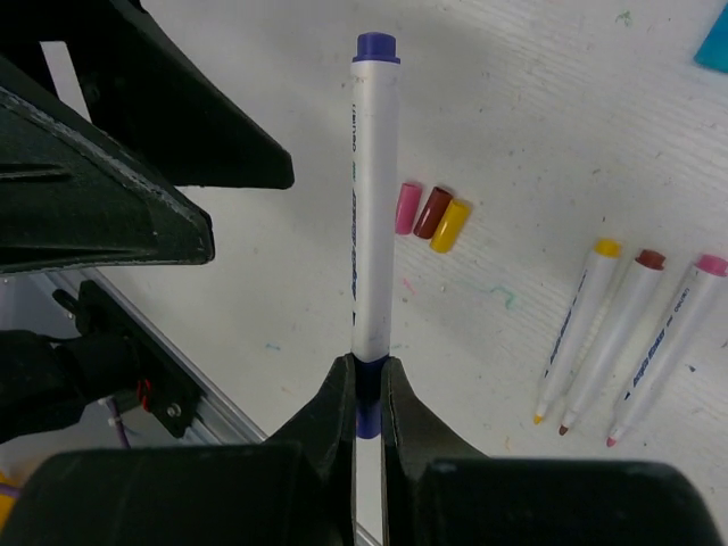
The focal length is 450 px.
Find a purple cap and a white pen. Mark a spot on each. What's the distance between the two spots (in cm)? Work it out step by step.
Purple cap: at (375, 46), depth ≈ 11.1 cm
White pen: at (635, 290), depth ≈ 21.5 cm
Offset in the image plane ≈ 14.1 cm
Depth offset = 21.5 − 11.1 = 10.4 cm
Distance = √(offset in the image plane² + depth offset²) = √(14.1² + 10.4²) = 17.5 cm
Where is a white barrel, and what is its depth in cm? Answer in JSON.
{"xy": [694, 300], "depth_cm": 21.0}
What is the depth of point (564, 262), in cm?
23.9
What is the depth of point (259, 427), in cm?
39.7
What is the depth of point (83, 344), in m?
0.42
